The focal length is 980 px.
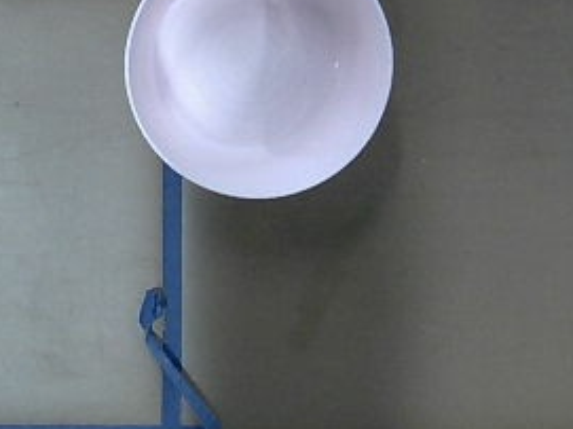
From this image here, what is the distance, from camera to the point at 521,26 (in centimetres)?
48.9

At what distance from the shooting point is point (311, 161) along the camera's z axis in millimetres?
460

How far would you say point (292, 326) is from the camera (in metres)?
0.52

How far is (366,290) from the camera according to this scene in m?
0.51

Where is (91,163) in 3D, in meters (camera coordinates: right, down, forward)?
(-0.097, -0.025, 0.483)

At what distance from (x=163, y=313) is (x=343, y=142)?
13.3 cm

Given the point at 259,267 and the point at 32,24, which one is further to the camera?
the point at 259,267

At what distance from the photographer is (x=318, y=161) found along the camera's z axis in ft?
1.50

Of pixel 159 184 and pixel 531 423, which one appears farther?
pixel 531 423

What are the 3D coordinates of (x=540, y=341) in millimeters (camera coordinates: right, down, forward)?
(129, 64, 530)

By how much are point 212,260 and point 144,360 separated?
64 millimetres

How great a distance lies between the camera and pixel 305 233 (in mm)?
503

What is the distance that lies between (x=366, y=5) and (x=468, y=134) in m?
0.10

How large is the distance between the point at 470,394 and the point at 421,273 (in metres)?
0.07

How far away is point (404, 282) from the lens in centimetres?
51.5

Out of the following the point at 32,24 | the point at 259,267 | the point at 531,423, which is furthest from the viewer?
the point at 531,423

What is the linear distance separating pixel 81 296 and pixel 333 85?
167 millimetres

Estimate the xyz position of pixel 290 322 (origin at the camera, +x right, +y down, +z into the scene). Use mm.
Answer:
(2, 55, 514)

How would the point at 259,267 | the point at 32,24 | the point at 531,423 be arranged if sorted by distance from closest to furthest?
1. the point at 32,24
2. the point at 259,267
3. the point at 531,423

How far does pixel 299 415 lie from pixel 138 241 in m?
0.12

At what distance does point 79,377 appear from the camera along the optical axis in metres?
0.51

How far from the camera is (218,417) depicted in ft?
1.72
